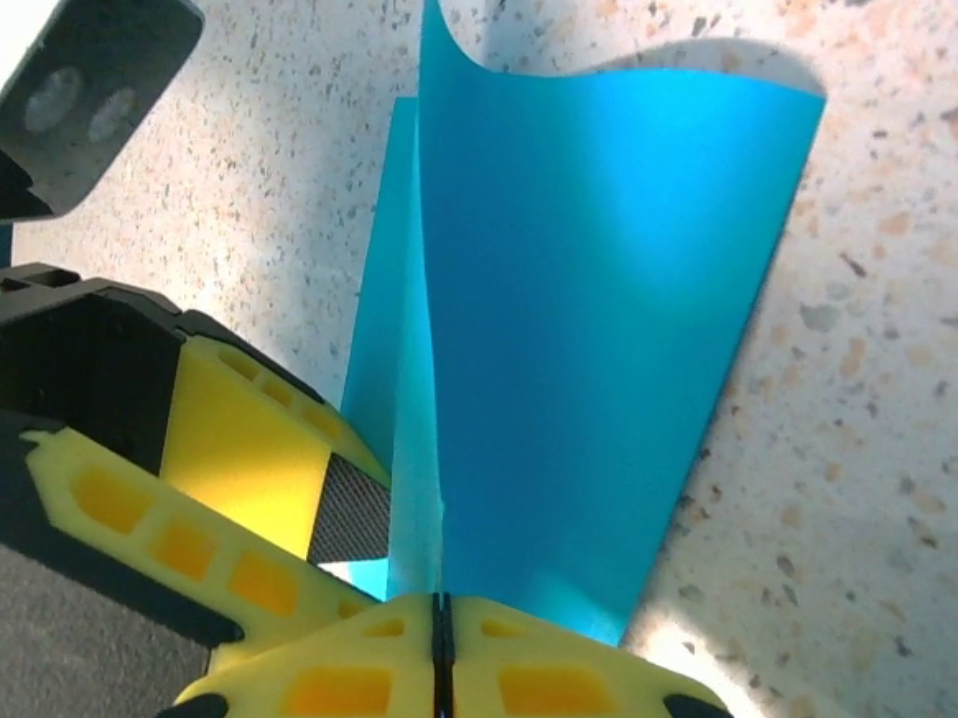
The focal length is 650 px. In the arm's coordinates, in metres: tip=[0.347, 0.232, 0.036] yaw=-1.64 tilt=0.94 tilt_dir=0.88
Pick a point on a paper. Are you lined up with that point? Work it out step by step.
Paper: at (590, 219)
Spot straight below the gripper: (557, 590)
Error right in the picture ~ 0.010 m
Error up in the picture ~ 0.062 m
Picture right, in the arm's axes = (cos(yaw), sin(yaw)) = (cos(-1.64), sin(-1.64)) = (-0.069, -0.998)
Picture up, in the arm's axes = (-sin(yaw), cos(yaw)) = (0.998, -0.069)
Move = error right * picture right + error up * picture up = 0.010 * (-0.069, -0.998) + 0.062 * (0.998, -0.069) = (0.061, -0.014) m
Target = tip + move = (0.347, 0.232) + (0.061, -0.014) = (0.408, 0.218) m
Distance to move = sqrt(0.061**2 + (-0.014)**2) = 0.063 m
Lined up (within 0.02 m)? 0.063 >= 0.02, so no
